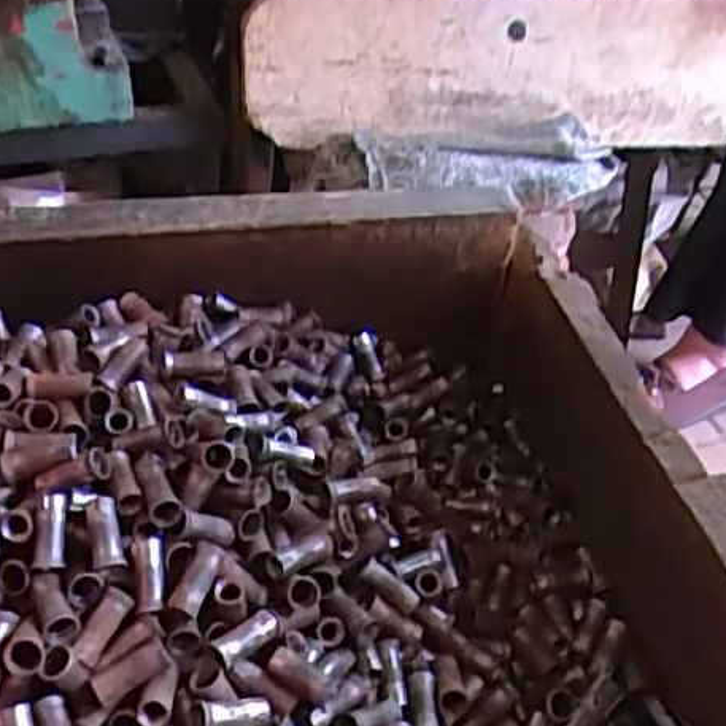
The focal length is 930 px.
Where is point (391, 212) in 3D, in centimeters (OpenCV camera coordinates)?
(1.3, -7.0, 43.3)

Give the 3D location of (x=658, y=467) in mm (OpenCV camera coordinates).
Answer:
(115, 41, 360)

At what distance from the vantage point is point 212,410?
365mm

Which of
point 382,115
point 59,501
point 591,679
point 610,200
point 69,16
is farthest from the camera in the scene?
point 610,200

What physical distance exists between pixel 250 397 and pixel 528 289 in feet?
0.527

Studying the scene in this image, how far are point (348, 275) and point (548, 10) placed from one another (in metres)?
0.511

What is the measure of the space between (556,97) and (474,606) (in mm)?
642

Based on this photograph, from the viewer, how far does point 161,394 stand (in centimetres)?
37.1

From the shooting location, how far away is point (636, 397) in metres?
0.386

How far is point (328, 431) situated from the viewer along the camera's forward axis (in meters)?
0.398

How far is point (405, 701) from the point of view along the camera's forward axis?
339mm

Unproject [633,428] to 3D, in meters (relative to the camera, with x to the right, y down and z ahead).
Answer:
(0.110, 0.026, 0.376)

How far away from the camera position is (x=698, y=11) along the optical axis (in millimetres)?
877

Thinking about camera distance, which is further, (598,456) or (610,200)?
(610,200)

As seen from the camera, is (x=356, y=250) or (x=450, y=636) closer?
(x=450, y=636)

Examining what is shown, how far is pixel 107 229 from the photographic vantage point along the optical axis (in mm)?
407

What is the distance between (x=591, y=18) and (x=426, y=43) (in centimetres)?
16.1

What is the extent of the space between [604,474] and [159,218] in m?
0.226

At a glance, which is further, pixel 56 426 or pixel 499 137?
pixel 499 137

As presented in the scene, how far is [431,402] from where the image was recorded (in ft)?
1.492

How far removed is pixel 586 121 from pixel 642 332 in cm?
44.8

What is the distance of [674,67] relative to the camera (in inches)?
35.48

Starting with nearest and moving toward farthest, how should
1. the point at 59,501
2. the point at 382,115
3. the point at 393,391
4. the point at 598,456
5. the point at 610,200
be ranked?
the point at 59,501 < the point at 598,456 < the point at 393,391 < the point at 382,115 < the point at 610,200
